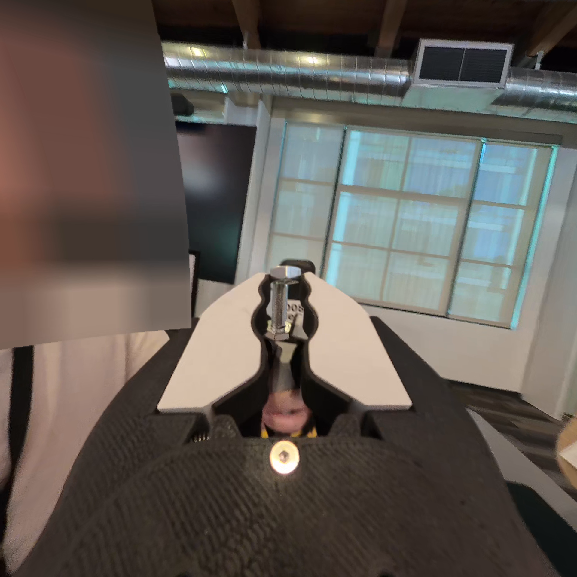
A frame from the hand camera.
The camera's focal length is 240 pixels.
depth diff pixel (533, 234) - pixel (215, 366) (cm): 262
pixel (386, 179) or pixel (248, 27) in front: pixel (248, 27)
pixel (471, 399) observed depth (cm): 251
